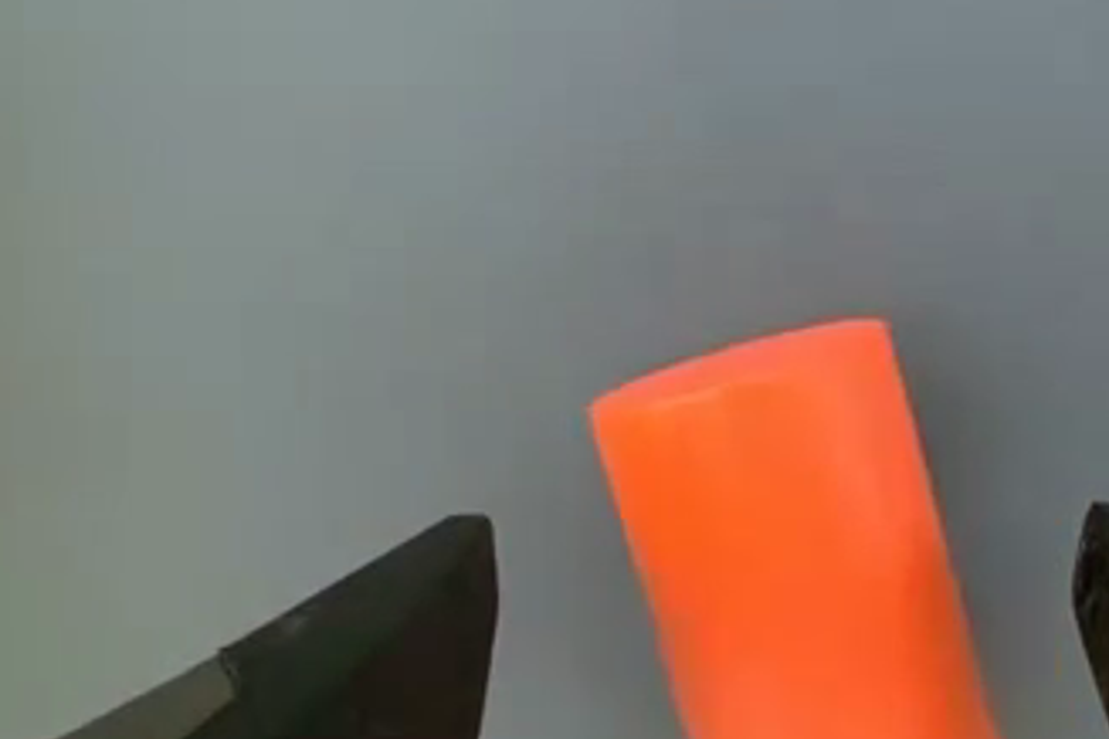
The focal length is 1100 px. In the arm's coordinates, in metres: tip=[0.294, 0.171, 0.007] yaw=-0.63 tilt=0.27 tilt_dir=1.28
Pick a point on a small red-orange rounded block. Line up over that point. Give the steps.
Small red-orange rounded block: pixel (819, 649)
Spot straight below the gripper: (785, 571)
Gap right in the image: about 0.004 m
Gap up in the image: about -0.005 m
Image right, in the arm's axes = (cos(yaw), sin(yaw)) = (cos(-0.63), sin(-0.63)) = (0.808, -0.589)
Image up, in the arm's axes = (-sin(yaw), cos(yaw)) = (0.589, 0.808)
Move = gap right * image right + gap up * image up = 0.004 * (0.808, -0.589) + (-0.005) * (0.589, 0.808) = (0.000, -0.006) m
Target = tip + move = (0.294, 0.171) + (0.000, -0.006) = (0.294, 0.165) m
Length of the move = sqrt(0.000^2 + (-0.006)^2) = 0.006 m
Lined up before moving (within 0.02 m)? 0.006 < 0.02, so yes
